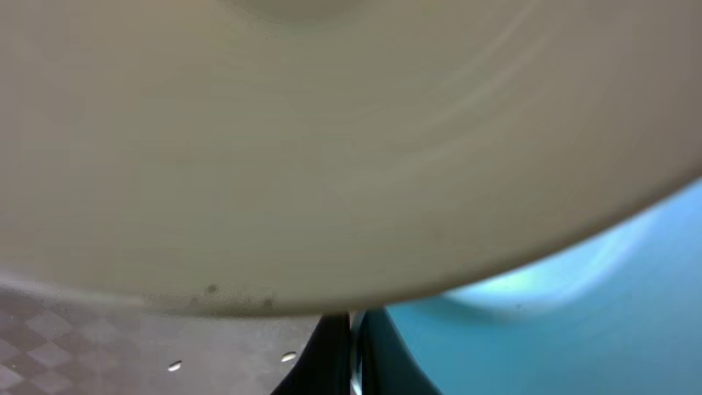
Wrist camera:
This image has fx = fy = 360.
### distance camera point <43, 296>
A rough figure will do.
13 cm

### Say the depth of point <325, 365>. A rough figure will do.
6 cm

### how far between point <192, 362> and point <29, 314>
A rough figure will do.
6 cm

### how about point <192, 362>, is it farther than 33 cm from the camera
Yes or no?
no

### whether point <211, 364> is farther from the viewer than point <364, 334>
Yes or no?
yes

